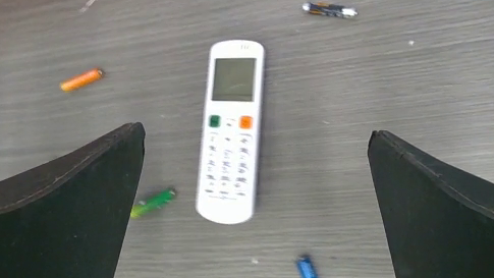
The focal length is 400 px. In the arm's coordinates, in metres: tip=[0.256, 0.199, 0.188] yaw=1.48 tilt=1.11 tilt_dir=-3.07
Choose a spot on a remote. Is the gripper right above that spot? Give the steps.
Remote: pixel (225, 200)
Spot straight below the gripper: (324, 157)
Gap right in the image ≈ -0.072 m
Gap up in the image ≈ -0.033 m
Image right, in the arm's axes = (cos(yaw), sin(yaw)) = (cos(1.48), sin(1.48)) = (0.091, 0.996)
Image up, in the arm's axes = (-sin(yaw), cos(yaw)) = (-0.996, 0.091)
Move = gap right × image right + gap up × image up = -0.072 × (0.091, 0.996) + (-0.033) × (-0.996, 0.091) = (0.026, -0.075) m
Target = tip + move = (0.256, 0.199) + (0.026, -0.075) = (0.282, 0.124) m
Distance to move = √(0.026² + (-0.075)²) = 0.079 m
Lined up (within 0.02 m)? 0.079 ≥ 0.02, so no
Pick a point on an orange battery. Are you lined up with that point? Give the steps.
Orange battery: pixel (94, 74)
Spot straight below the gripper: (324, 157)
Gap right in the image ≈ -0.210 m
Gap up in the image ≈ 0.075 m
Image right, in the arm's axes = (cos(yaw), sin(yaw)) = (cos(1.48), sin(1.48)) = (0.091, 0.996)
Image up, in the arm's axes = (-sin(yaw), cos(yaw)) = (-0.996, 0.091)
Move = gap right × image right + gap up × image up = -0.210 × (0.091, 0.996) + 0.075 × (-0.996, 0.091) = (-0.094, -0.202) m
Target = tip + move = (0.256, 0.199) + (-0.094, -0.202) = (0.162, -0.003) m
Distance to move = √((-0.094)² + (-0.202)²) = 0.223 m
Lined up (within 0.02 m)? 0.223 ≥ 0.02, so no
